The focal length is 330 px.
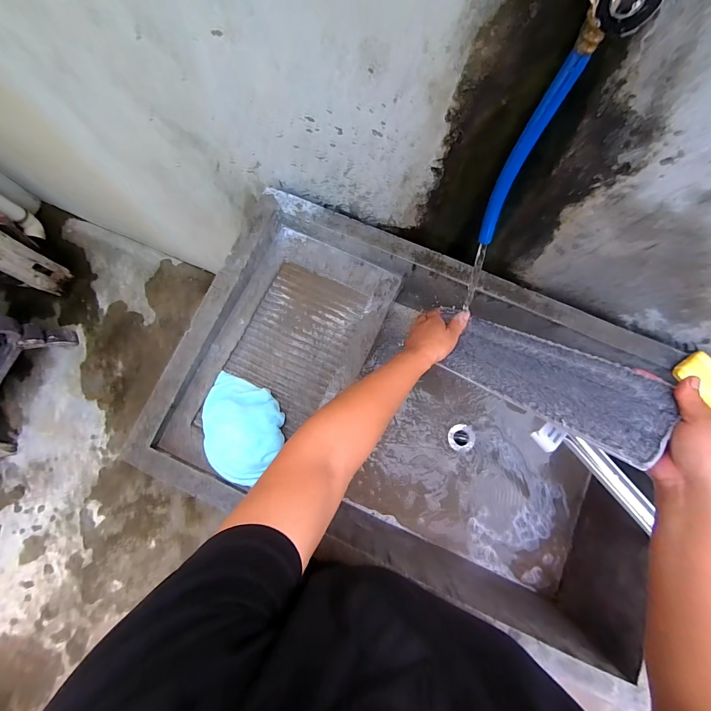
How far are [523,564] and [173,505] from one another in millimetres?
1250

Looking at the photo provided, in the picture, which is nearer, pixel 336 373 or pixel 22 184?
pixel 336 373

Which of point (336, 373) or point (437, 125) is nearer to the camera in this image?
point (437, 125)

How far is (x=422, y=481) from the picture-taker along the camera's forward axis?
69.6cm

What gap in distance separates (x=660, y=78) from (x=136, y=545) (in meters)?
1.76

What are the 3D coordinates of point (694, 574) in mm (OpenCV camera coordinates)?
(315, 204, 306)

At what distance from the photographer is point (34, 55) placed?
21.73 inches

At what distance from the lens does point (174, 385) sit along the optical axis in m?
0.55

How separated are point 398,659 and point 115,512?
147.6 centimetres

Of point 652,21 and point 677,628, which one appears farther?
point 677,628

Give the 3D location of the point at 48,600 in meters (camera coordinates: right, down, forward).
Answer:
(-1.143, 0.911, 1.225)

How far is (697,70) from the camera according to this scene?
248mm

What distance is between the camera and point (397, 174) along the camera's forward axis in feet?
1.53

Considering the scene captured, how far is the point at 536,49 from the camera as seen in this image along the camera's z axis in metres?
0.27

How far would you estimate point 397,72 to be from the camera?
0.34 meters

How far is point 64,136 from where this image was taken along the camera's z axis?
0.80 metres

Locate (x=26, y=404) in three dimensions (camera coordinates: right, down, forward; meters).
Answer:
(-1.323, 0.198, 1.323)

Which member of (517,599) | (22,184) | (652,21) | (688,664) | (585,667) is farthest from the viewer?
(22,184)

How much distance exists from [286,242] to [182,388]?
0.33m

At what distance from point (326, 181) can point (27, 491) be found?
1612 mm

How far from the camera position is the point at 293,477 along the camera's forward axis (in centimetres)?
30.2

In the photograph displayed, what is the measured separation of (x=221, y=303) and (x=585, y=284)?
59.4 centimetres

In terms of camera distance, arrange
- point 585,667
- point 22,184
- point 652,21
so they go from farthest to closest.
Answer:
1. point 22,184
2. point 585,667
3. point 652,21
